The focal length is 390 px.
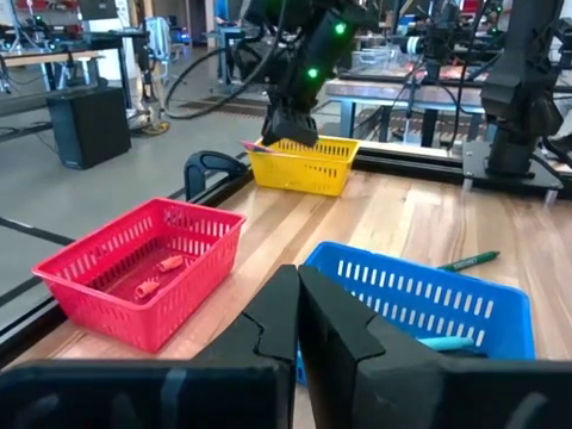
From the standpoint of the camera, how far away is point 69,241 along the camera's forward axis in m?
2.005

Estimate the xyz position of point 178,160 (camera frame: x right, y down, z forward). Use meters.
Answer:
(-0.899, -0.450, 3.170)

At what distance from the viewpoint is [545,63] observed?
49.9 cm

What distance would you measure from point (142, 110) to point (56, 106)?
99.3 cm

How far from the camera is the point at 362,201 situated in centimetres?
53.6

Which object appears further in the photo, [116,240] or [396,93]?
[396,93]

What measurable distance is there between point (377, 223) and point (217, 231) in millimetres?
205

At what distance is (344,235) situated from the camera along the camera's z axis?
1.487ft

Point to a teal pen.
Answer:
[443, 343]

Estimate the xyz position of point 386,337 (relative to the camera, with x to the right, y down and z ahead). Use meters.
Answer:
(0.017, 0.021, 0.065)

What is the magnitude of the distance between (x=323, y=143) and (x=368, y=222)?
0.622ft

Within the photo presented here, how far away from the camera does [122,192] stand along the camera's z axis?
8.502 feet

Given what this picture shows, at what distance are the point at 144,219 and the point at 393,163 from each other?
407 millimetres

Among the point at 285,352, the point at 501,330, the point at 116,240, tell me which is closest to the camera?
the point at 285,352

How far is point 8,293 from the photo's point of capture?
63.55 inches

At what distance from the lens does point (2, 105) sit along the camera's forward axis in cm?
279.4

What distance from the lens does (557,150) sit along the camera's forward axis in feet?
1.864

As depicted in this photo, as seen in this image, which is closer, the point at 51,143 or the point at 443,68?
the point at 443,68
